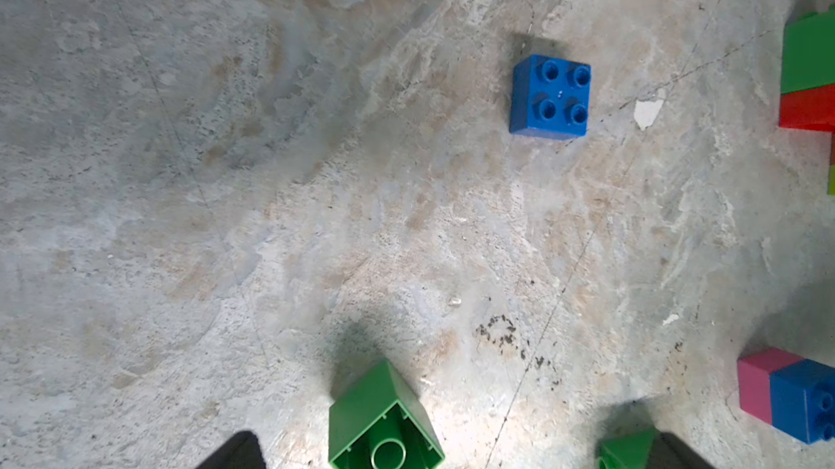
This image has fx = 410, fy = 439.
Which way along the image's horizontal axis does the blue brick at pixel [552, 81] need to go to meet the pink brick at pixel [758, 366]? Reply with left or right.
Right
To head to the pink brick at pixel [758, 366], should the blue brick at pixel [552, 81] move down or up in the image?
Down
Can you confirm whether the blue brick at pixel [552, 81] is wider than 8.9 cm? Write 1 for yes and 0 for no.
0
